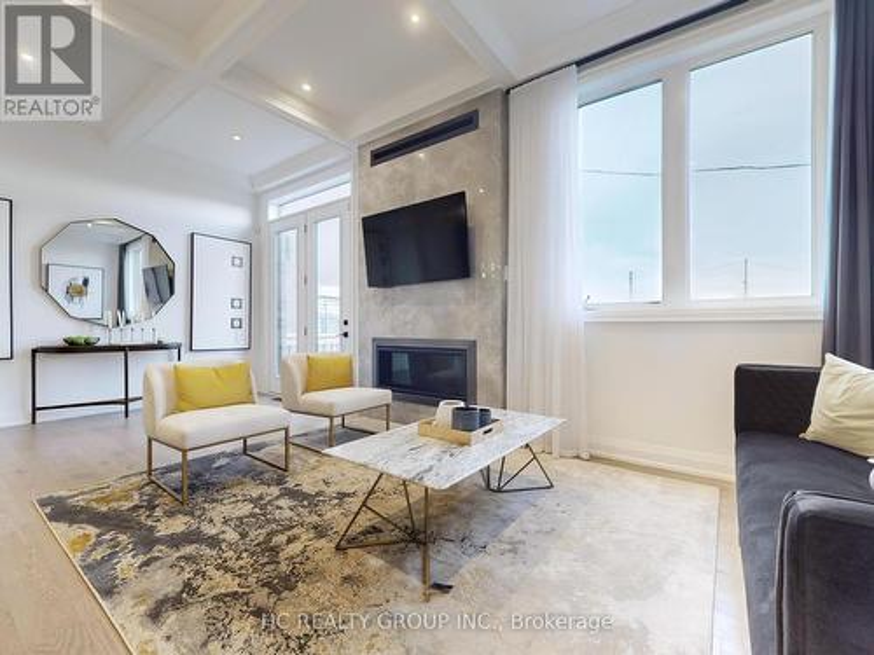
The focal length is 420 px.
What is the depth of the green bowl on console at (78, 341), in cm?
408.2
